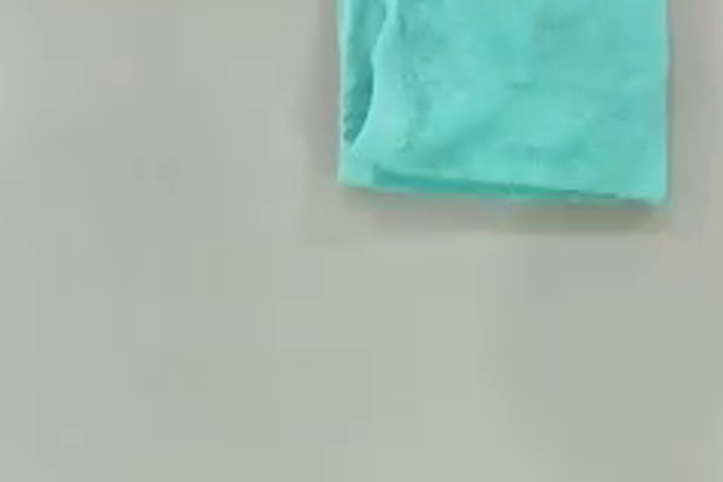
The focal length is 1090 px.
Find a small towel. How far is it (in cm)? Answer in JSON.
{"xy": [501, 16], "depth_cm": 55.8}
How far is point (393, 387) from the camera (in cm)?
57.4
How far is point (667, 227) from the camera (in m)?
0.569
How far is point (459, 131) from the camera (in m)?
0.545
